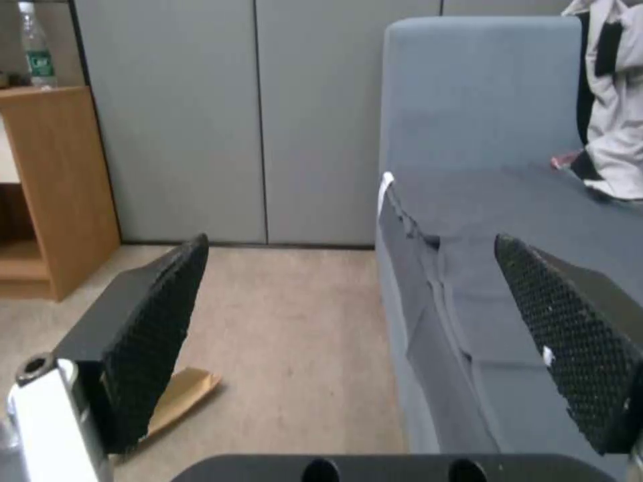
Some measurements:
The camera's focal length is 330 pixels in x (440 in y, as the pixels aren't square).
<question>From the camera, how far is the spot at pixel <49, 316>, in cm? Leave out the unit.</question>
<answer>93.1</answer>
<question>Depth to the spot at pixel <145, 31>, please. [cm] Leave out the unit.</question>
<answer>104.5</answer>
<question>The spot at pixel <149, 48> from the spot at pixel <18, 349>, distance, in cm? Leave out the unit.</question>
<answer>75.3</answer>
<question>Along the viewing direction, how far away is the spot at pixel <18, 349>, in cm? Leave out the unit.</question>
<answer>83.0</answer>
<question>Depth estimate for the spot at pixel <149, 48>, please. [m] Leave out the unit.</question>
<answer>1.062</answer>
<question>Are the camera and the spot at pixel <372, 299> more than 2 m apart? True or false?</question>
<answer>false</answer>
